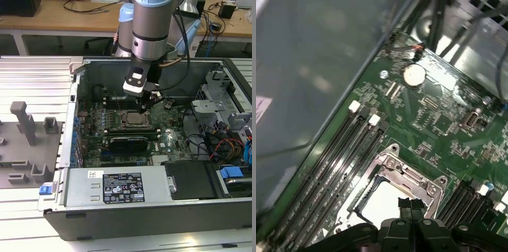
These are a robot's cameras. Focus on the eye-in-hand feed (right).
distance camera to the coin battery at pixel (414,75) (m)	0.191
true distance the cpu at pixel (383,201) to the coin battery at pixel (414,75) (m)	0.119
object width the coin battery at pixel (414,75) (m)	0.020
